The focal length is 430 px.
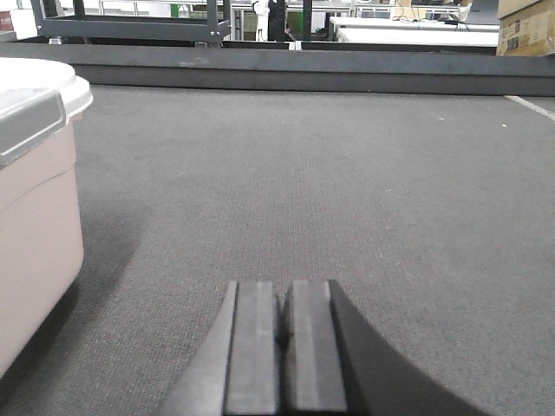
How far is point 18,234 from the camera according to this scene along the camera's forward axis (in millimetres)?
231

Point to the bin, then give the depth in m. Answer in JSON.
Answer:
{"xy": [35, 217], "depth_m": 0.244}

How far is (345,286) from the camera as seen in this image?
1.090 ft

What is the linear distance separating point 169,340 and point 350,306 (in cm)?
21.2

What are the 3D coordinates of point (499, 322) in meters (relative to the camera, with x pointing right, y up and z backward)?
(0.153, -0.091, -0.300)

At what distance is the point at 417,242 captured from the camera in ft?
1.294

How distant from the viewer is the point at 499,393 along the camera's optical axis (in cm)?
24.7

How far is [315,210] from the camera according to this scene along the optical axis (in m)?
0.449

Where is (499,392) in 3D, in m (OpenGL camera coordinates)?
(0.127, -0.115, -0.248)

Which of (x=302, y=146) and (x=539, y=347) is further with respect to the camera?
(x=302, y=146)

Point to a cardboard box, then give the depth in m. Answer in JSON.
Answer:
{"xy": [525, 26], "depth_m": 0.970}

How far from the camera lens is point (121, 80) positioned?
0.904 m

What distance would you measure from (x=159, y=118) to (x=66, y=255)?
470 millimetres

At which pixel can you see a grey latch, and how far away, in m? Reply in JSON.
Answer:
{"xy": [31, 126], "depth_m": 0.226}

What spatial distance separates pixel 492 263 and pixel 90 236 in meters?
0.350

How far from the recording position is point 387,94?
896 mm

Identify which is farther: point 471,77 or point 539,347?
point 471,77

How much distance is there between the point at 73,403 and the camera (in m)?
0.237

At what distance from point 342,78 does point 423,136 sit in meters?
0.278

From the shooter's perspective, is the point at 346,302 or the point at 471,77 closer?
the point at 346,302
